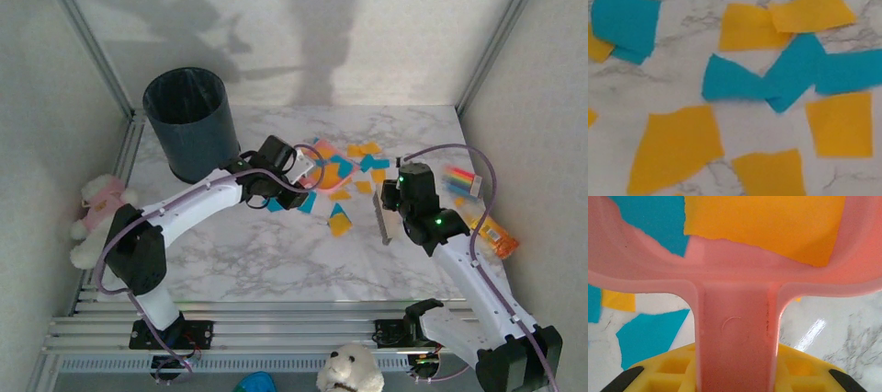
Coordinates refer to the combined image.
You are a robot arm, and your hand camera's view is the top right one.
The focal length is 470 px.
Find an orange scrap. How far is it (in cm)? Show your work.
Location: (769, 179)
Edge pixels: (741, 185), (803, 177)
Apparent size = √((803 - 741)² + (185 - 177)²) = 63 px
True size ≈ 4.3 cm
Depth = focal length · true size / apparent size = 470 · 4.3 / 63 = 32.1 cm
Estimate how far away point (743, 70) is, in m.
0.371
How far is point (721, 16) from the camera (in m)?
0.399
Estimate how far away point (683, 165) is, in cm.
33.7
